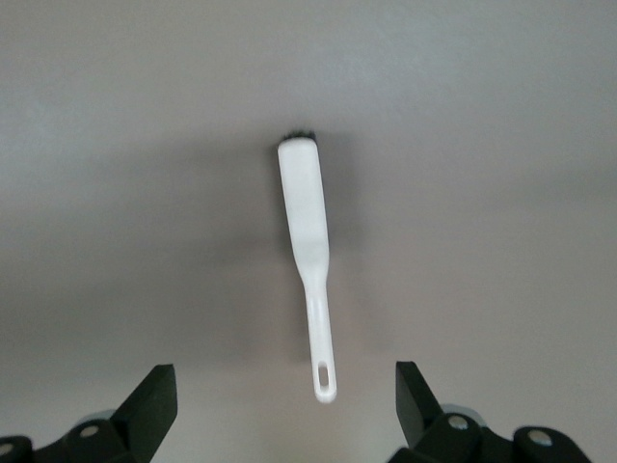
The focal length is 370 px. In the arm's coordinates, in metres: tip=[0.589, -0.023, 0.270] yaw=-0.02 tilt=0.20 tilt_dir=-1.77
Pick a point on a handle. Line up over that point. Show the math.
Handle: at (322, 357)
Where the gripper would land: (305, 222)
Offset right in the image ≈ 0.016 m
Offset up in the image ≈ -0.157 m
Image right, in the arm's axes = (cos(yaw), sin(yaw)) = (cos(-0.02), sin(-0.02)) = (1.000, -0.020)
Image up, in the arm's axes = (-sin(yaw), cos(yaw)) = (0.020, 1.000)
Move = offset right × image right + offset up × image up = 0.016 × (1.000, -0.020) + (-0.157) × (0.020, 1.000) = (0.013, -0.157) m
New position = tip + move = (0.589, -0.023) + (0.013, -0.157) = (0.602, -0.180) m
Length of the move = √(0.013² + (-0.157)²) = 0.158 m
Already lined up (within 0.02 m)? 0.158 ≥ 0.02, so no
